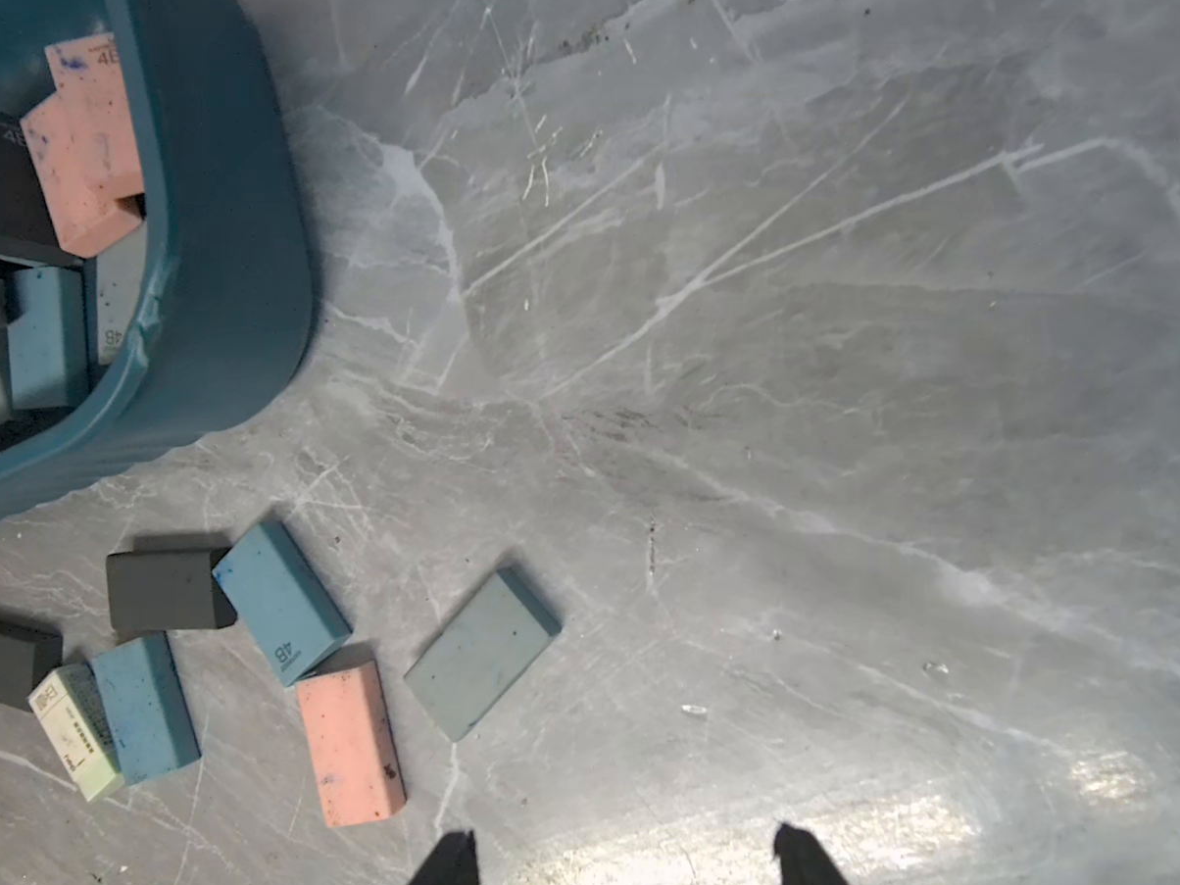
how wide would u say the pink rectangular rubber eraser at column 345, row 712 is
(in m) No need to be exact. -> 0.03 metres.
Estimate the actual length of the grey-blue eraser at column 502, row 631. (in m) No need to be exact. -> 0.05 metres.
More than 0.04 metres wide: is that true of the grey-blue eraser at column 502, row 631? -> Nope.
